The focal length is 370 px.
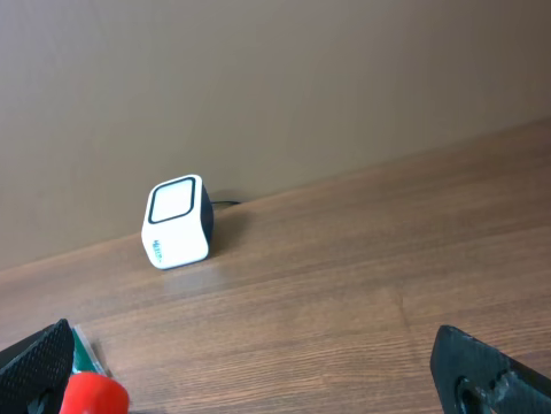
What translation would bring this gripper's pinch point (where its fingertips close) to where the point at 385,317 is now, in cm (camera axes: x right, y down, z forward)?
(10.2, 6.3, 24.0)

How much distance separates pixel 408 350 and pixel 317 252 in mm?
174

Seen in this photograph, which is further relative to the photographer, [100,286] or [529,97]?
[529,97]

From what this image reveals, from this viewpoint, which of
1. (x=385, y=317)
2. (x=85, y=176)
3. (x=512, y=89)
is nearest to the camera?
(x=385, y=317)

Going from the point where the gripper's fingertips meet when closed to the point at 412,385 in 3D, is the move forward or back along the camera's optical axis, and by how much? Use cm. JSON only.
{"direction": "forward", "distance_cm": 17.8}

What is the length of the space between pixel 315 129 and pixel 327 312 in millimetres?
320

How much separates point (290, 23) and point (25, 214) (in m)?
0.568

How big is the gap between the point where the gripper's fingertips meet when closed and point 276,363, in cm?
25.1

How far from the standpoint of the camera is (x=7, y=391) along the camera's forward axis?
0.221 feet

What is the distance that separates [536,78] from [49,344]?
2.234 feet

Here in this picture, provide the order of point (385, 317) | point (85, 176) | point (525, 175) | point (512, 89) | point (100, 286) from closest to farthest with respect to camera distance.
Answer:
point (385, 317), point (525, 175), point (100, 286), point (512, 89), point (85, 176)

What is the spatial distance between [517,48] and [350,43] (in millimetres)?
235

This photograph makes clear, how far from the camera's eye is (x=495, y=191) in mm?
457

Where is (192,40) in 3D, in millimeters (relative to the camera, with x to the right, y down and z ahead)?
(-121, -239, 528)

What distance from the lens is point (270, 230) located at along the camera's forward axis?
21.01 inches

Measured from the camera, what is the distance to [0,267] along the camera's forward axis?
27.83 inches

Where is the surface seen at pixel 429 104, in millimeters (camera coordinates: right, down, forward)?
(232, -156, 576)

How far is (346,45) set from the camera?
535mm

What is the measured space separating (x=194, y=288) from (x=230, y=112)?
0.903ft

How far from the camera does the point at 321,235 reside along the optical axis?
1.582 ft

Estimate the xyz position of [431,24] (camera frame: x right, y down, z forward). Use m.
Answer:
(0.214, -0.252, 0.526)

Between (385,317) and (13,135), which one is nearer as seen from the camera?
(385,317)

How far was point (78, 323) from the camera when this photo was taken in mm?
467

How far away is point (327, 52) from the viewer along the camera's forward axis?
0.539 m

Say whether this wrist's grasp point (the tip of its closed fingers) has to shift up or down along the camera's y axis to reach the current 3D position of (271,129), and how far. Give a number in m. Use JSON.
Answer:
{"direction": "up", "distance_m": 0.157}

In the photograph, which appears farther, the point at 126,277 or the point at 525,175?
the point at 126,277

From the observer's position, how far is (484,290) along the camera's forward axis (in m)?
0.332
